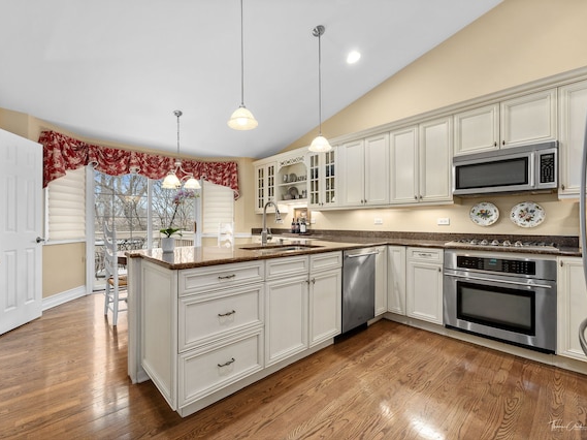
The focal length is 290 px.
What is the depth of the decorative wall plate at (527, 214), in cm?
282.8
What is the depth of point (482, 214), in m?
3.098
